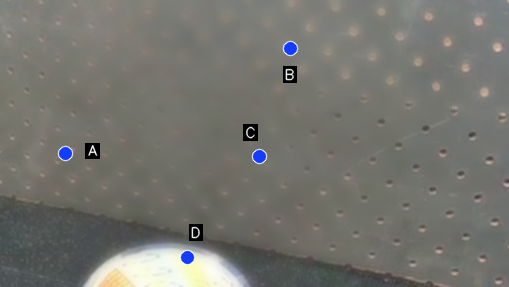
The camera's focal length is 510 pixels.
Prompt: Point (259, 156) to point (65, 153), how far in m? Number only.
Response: 0.147

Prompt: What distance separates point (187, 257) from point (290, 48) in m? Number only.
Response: 0.148

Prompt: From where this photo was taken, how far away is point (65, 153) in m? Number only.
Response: 0.366

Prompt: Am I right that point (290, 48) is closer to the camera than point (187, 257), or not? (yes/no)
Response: no

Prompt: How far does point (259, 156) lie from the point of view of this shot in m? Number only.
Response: 0.348

